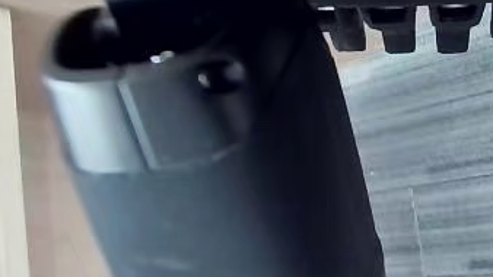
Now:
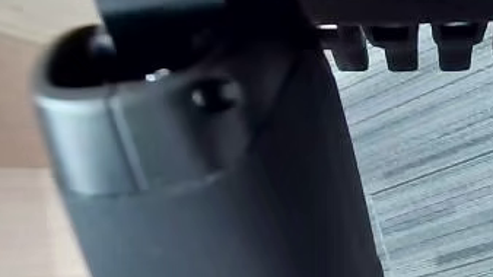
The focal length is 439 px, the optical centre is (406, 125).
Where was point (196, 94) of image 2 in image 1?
on the gripper
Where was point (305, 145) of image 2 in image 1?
on the gripper
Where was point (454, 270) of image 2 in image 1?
out of view
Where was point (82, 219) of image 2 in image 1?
on the gripper
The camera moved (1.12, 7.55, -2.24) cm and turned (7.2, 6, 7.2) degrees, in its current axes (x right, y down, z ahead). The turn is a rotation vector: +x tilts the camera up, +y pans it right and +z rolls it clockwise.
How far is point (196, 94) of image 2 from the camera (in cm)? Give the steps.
In image 1: it moves with the camera, so can't triangulate
Depth by eye ≈ 4.9 cm
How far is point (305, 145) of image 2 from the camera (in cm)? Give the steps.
In image 1: it moves with the camera, so can't triangulate
Depth by eye ≈ 6.2 cm
